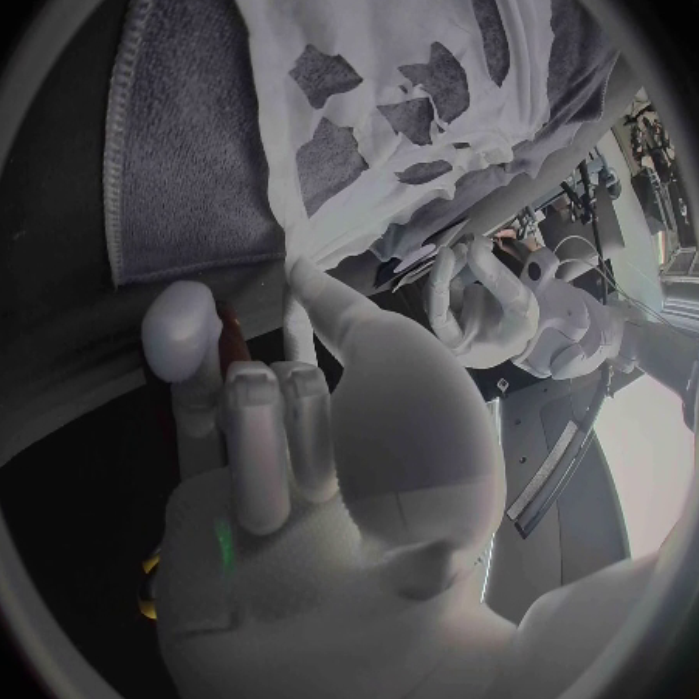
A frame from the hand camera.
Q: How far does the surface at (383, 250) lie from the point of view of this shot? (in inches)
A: 8.4 in.
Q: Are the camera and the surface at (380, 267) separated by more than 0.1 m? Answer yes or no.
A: Yes.
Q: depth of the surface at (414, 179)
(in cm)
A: 11.6 cm.
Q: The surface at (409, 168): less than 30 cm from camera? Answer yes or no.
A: Yes.
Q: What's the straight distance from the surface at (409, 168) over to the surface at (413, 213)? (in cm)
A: 6.7 cm.
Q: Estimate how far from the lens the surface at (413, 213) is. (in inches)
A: 6.6 in.
